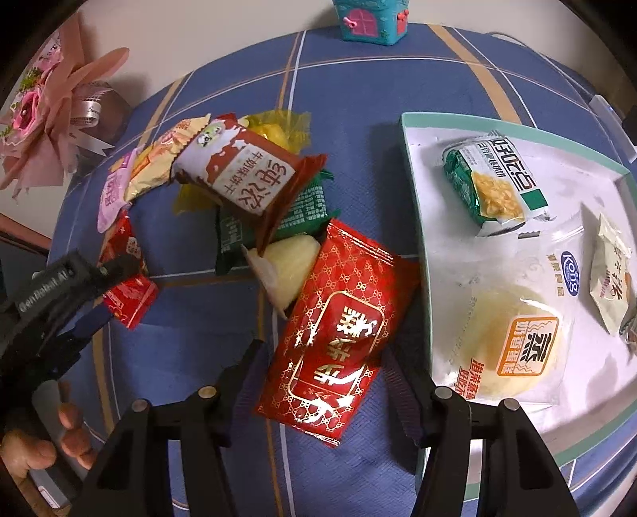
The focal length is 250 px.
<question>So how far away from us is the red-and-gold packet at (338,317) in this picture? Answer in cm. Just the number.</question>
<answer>11.8</answer>
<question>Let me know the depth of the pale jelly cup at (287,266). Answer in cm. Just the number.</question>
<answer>11.7</answer>
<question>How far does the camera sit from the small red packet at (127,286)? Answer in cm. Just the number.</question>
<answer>14.3</answer>
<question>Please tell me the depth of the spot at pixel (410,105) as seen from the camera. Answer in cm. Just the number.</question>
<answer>15.5</answer>
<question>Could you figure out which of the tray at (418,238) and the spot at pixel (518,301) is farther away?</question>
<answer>tray at (418,238)</answer>
